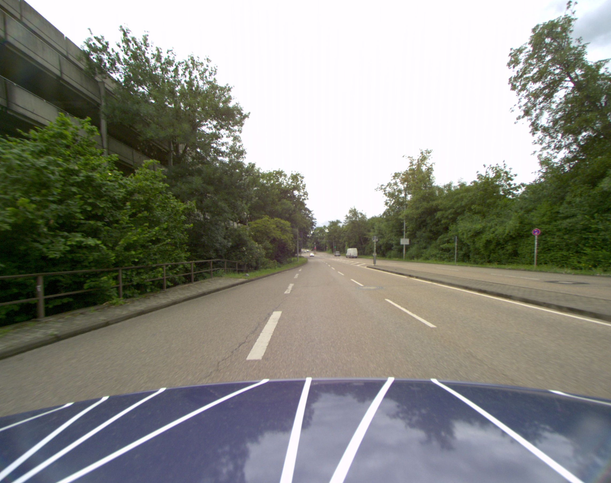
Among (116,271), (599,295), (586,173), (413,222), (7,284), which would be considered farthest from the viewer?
(413,222)

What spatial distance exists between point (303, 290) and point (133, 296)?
20.4 feet

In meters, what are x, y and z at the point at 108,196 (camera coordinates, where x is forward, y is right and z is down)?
(7.18, -5.64, -1.26)

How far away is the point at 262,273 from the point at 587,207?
2013 centimetres

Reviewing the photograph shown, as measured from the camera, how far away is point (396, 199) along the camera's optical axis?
4027cm

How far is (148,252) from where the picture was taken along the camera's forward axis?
31.3 feet

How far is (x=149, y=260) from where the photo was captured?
27.6 feet

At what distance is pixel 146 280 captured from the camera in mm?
7824

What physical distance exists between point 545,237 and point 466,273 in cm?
587

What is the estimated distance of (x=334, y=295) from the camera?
9.24 metres

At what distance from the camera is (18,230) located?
16.3 feet

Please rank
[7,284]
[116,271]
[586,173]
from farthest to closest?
[586,173], [116,271], [7,284]

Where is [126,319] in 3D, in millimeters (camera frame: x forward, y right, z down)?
(6141, -4524, 1989)

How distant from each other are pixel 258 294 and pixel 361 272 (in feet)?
33.4

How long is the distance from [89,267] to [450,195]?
38.7 meters

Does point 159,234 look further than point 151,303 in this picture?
Yes

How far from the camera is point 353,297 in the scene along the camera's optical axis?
8648 mm

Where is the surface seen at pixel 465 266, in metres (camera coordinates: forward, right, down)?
(21.83, 14.58, 2.28)

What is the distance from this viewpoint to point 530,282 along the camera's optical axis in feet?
35.9

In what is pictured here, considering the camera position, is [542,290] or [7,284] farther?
[542,290]

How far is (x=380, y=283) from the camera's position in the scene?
39.7ft

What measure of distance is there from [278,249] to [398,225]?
74.9 ft

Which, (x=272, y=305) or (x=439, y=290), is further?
(x=439, y=290)
